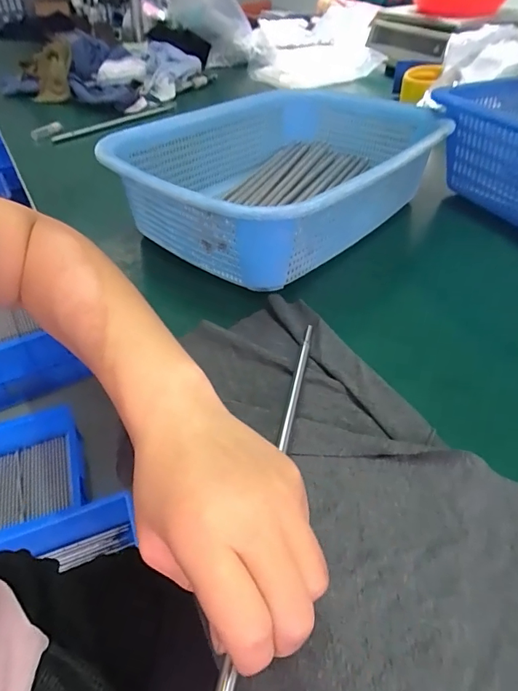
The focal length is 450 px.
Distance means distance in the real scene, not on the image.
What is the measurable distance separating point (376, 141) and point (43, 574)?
1.868 feet

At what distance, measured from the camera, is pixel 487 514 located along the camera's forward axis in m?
0.239

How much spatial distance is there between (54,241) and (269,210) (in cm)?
14.5

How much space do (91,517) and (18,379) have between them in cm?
43.5

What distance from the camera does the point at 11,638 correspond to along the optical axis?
0.283m

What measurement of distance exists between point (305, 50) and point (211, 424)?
0.961 m

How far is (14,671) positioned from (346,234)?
1.332 feet

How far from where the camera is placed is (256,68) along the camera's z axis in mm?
886

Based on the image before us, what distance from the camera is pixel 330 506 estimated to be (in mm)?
241

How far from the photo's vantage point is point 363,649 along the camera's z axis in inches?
7.67

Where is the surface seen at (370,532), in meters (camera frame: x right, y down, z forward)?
(0.057, 0.096, 0.231)

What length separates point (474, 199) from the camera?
0.520 metres

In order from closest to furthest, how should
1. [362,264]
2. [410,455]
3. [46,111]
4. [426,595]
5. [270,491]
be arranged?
[270,491] → [426,595] → [410,455] → [362,264] → [46,111]

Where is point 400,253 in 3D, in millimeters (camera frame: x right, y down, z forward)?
(190, -124, 606)

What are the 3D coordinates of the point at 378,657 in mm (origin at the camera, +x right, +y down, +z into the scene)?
(51, 133, 192)

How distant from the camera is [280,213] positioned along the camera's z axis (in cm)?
32.1

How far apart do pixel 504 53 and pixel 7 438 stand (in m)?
1.253

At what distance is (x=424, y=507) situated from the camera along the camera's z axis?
0.240 m

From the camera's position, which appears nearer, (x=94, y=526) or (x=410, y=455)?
(x=410, y=455)

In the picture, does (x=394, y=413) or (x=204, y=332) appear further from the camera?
(x=204, y=332)

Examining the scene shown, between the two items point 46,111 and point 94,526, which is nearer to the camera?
point 46,111

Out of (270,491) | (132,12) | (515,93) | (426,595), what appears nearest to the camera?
(270,491)

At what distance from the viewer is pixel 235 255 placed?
373mm
